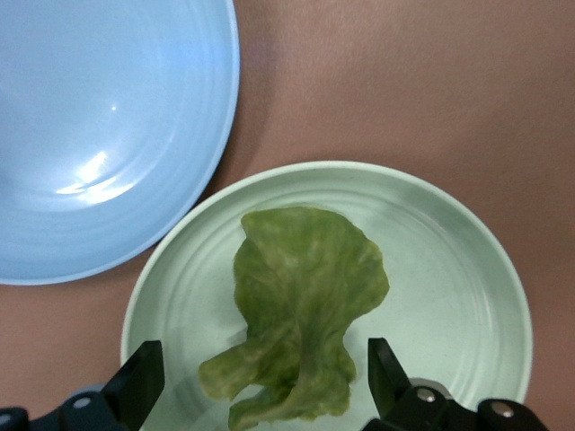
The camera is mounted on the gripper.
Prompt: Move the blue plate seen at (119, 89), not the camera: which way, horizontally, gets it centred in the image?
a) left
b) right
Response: b

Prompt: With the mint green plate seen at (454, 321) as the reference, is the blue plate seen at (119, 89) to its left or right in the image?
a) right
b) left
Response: b

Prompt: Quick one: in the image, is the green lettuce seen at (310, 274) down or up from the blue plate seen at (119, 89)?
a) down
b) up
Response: a

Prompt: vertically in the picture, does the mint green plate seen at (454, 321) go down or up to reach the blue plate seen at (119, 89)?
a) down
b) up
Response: b

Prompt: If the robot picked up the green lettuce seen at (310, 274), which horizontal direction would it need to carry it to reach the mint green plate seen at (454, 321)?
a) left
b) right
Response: b

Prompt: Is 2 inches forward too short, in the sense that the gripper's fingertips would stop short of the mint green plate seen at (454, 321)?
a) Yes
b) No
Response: b

